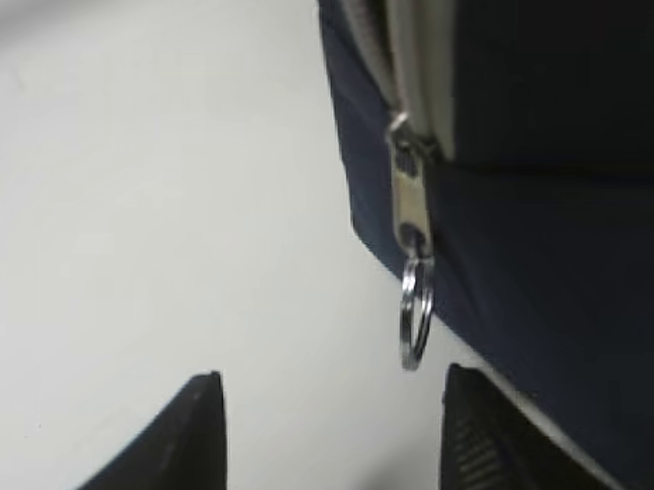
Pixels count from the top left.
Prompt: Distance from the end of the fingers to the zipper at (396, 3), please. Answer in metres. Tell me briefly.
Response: I'd put it at 0.069 m.

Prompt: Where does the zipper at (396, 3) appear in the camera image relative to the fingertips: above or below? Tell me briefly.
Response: In the camera image, the zipper at (396, 3) is above the fingertips.

